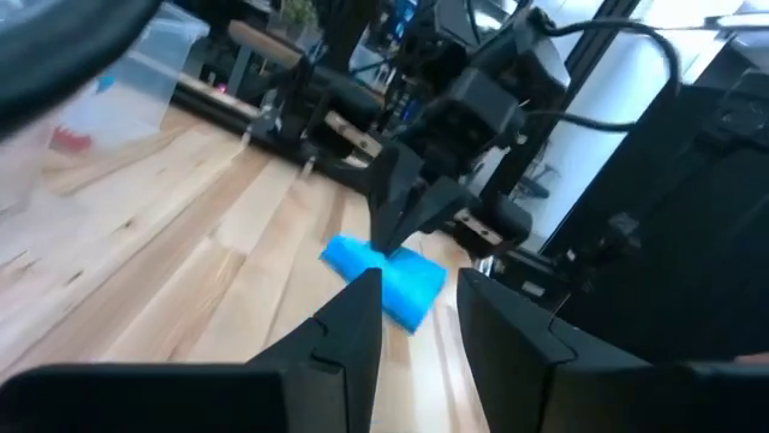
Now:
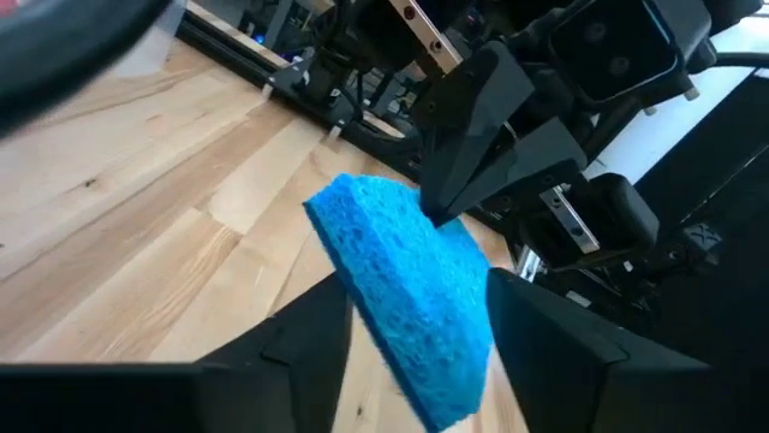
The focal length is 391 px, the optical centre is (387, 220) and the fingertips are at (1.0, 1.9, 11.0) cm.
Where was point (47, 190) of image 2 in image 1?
[99, 232]
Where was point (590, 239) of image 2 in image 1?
[495, 236]
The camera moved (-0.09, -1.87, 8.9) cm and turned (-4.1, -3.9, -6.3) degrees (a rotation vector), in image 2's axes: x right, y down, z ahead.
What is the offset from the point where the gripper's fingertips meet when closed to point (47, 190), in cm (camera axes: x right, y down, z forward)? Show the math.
Match in image 1: (99, 232)
Lens distortion: small
Corrected for the turn = (99, 232) rotated by (4.1, 3.9, 6.3) degrees = (139, 175)
Disparity in x = 139 - 47 = 92 px
Pixels from centre = 139 - 387 = -248 px
Depth = (focal length * move right - pixels from centre * move ahead) / disparity = (391 * (-0.09) - (-248) * 8.9) / 92 = (-35.19 - (-2207.2)) / 92 = 2172.01 / 92 = 23.6 cm
Right of the camera: about -20.8 cm
Down from the camera: about -1.8 cm
Offset = (right, down, depth) - fingertips = (-20.8, -1.8, 23.6) - (1.0, 1.9, 11.0) = (-21.8, -3.7, 12.6) cm
If I closed now, would that point be between the fingertips? no
